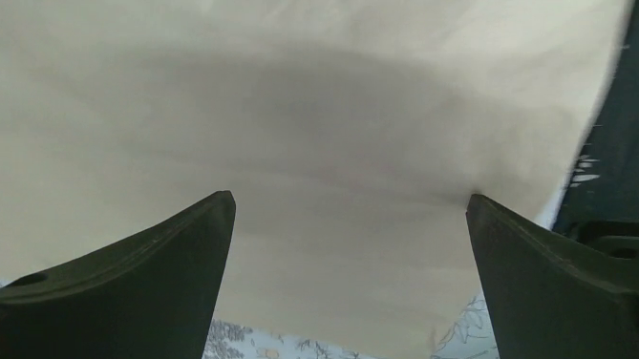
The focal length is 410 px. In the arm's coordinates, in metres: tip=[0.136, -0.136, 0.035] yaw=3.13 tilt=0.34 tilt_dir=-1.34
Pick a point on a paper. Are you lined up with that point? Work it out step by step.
Paper: at (343, 66)
Going straight down, the gripper lands at: (359, 155)
Offset right in the picture ≈ -0.005 m
Offset up in the picture ≈ 0.040 m
Picture right, in the arm's axes = (cos(yaw), sin(yaw)) = (cos(3.13), sin(3.13)) = (-1.000, 0.012)
Picture up, in the arm's axes = (-sin(yaw), cos(yaw)) = (-0.012, -1.000)
Move = offset right * picture right + offset up * picture up = -0.005 * (-1.000, 0.012) + 0.040 * (-0.012, -1.000) = (0.005, -0.040) m
Target = tip + move = (0.136, -0.136) + (0.005, -0.040) = (0.141, -0.176) m
Distance to move = sqrt(0.005^2 + (-0.040)^2) = 0.040 m
Lined up (within 0.02 m)? 0.040 >= 0.02, so no
